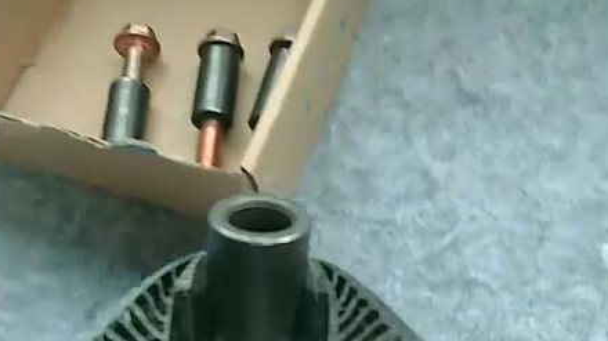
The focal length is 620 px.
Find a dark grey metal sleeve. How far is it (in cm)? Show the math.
Pixel: (127, 93)
Edges: (107, 109), (145, 114)
Size in pixels = √((145 − 107)² + (114 − 109)²) = 38 px
Physical size ≈ 1.6 cm
Distance = focal length × physical size ÷ size in pixels = 620 × 1.6 ÷ 38 = 26.1 cm
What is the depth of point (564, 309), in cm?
20.9
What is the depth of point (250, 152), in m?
0.200
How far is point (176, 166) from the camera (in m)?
0.208
